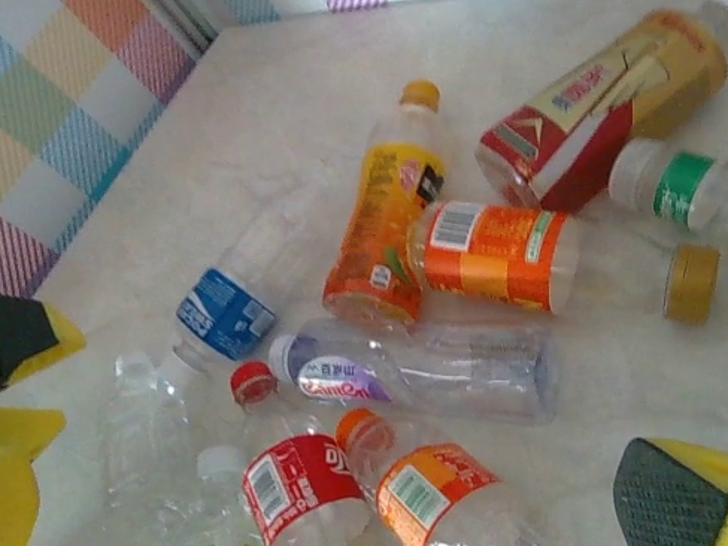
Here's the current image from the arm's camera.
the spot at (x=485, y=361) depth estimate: 31.9 cm
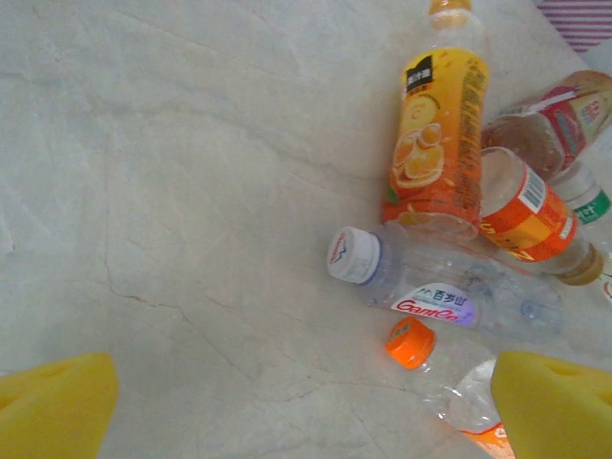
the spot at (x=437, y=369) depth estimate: 27.6 cm
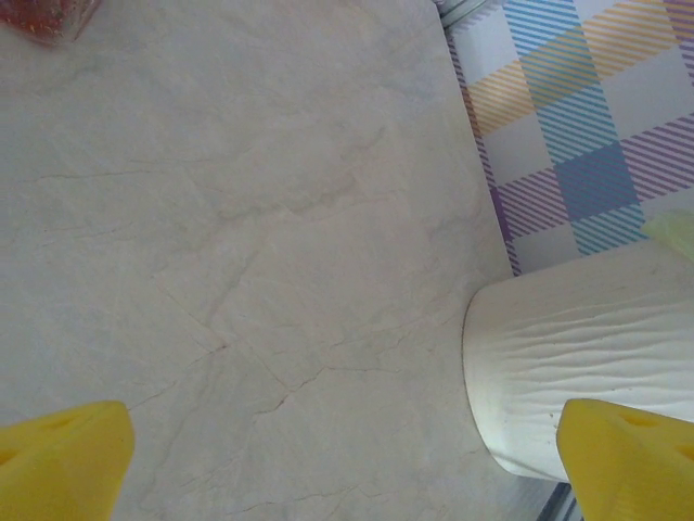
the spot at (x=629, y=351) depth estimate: 33.6 cm
